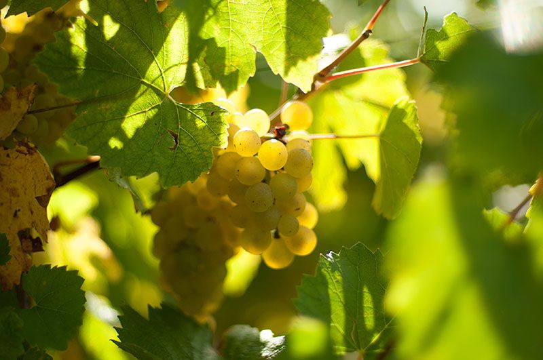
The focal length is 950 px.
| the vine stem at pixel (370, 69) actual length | 0.05 m |
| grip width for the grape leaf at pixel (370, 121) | 0.06 m |
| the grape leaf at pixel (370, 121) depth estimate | 0.52 m |
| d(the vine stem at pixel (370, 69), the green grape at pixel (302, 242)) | 0.09 m |
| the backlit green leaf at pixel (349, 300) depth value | 0.39 m |
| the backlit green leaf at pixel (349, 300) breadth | 0.04 m |
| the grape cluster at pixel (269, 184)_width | 0.05 m |
